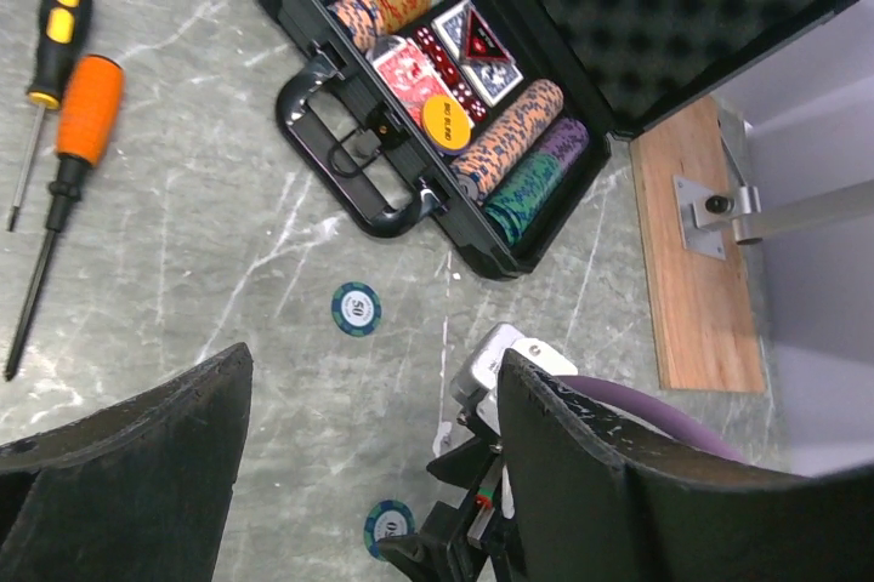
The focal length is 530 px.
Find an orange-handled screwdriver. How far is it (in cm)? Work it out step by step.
Location: (89, 106)
Edges: (6, 377), (105, 59)
Apparent span = sqrt((105 - 6)^2 + (377 - 59)^2) = 333 px
Real span ≈ 18.4 cm
Depth = focal length * real span / apparent span = 530 * 18.4 / 333 = 29.3 cm
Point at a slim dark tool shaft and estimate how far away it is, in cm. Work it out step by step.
Location: (28, 312)
Edges: (7, 380), (53, 230)
Apparent span = sqrt((53 - 7)^2 + (380 - 230)^2) = 157 px
Real span ≈ 8.1 cm
Depth = focal length * real span / apparent span = 530 * 8.1 / 157 = 27.3 cm
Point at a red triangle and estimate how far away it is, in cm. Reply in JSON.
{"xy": [482, 47], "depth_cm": 48.2}
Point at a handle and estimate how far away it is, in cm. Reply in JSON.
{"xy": [385, 223], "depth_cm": 39.0}
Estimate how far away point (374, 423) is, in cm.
37.3
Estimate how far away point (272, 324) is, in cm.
34.7
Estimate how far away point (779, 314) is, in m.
0.790
